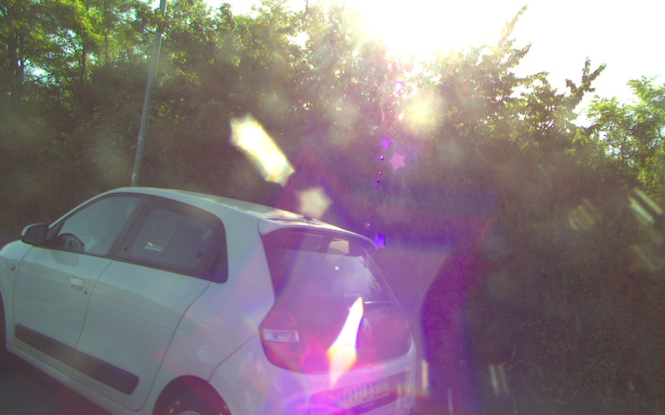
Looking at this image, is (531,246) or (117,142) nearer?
(531,246)

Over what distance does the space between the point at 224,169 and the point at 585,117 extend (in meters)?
7.07

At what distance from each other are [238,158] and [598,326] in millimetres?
6613

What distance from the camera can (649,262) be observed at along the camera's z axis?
4557 mm

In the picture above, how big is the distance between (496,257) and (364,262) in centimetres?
253

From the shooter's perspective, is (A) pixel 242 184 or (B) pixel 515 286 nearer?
(B) pixel 515 286

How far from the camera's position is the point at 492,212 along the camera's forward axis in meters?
6.12

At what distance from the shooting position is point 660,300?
14.4 feet

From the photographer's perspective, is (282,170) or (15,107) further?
(15,107)

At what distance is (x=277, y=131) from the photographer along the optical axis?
890 centimetres

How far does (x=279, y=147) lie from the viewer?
8.94m

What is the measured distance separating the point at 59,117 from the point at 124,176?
5.70 metres

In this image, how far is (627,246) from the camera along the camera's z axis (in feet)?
15.7

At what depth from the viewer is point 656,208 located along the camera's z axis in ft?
19.5

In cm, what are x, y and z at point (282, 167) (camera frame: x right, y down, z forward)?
(-89, -70, 905)

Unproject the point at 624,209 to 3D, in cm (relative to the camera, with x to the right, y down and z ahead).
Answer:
(374, 3, 598)

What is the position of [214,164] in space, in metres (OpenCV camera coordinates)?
(-2.11, -0.75, 9.06)

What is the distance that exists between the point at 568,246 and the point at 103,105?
13782 millimetres

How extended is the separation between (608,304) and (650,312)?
0.37m

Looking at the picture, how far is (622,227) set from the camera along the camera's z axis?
5.36 meters

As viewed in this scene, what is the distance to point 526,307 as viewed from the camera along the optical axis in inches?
199

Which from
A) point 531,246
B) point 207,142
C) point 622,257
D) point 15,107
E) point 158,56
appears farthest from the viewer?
point 15,107

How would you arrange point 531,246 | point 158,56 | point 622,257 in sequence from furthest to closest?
point 158,56
point 531,246
point 622,257
